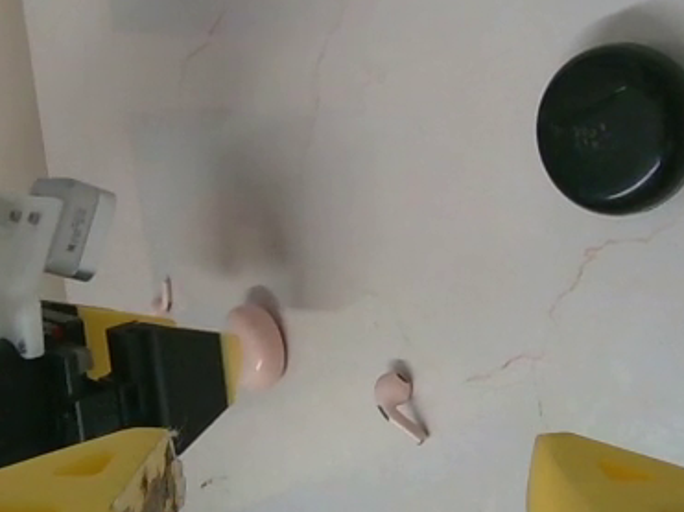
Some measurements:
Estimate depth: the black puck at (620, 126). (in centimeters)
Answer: I'd say 19.6cm.
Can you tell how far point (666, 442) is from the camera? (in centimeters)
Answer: About 22.3cm from the camera.
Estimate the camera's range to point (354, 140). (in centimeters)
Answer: Maybe 32.7cm.
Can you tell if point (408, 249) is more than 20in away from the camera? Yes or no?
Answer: no
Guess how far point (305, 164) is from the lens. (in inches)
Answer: Roughly 14.3in.
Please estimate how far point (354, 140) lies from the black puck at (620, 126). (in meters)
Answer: Straight line: 0.150m.
